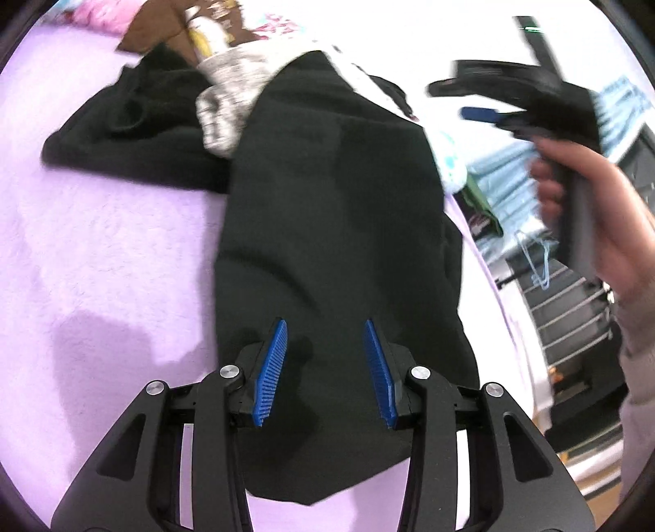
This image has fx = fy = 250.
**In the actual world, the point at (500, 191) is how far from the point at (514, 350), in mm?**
1066 mm

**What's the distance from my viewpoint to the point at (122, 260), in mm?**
164 mm

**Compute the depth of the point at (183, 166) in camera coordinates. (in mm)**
217 mm

